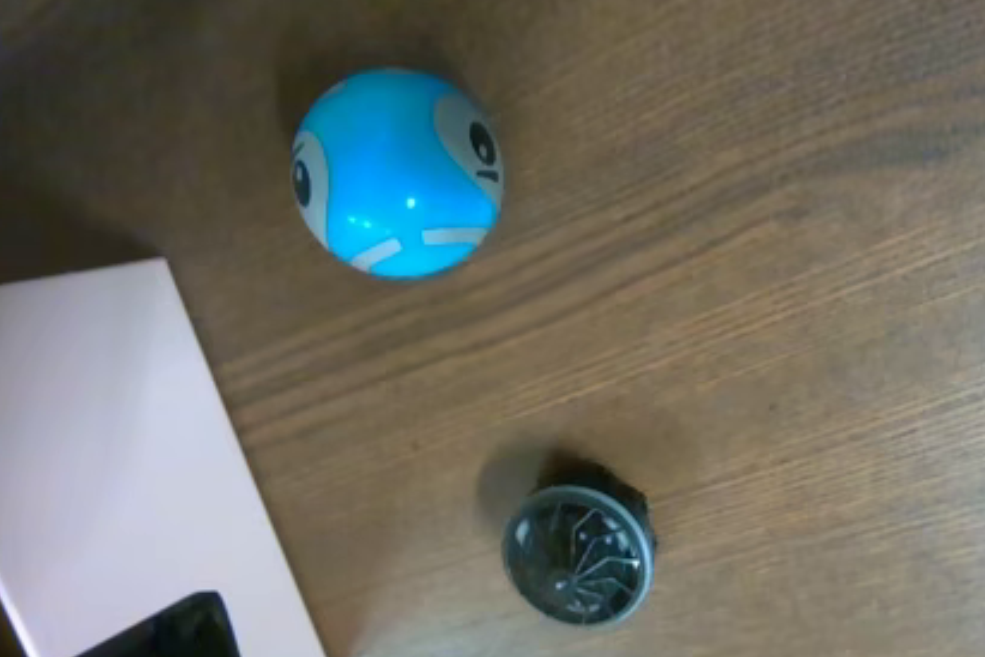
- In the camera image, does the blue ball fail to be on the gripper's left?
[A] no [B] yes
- A
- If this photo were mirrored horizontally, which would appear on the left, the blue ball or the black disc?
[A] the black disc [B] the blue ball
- A
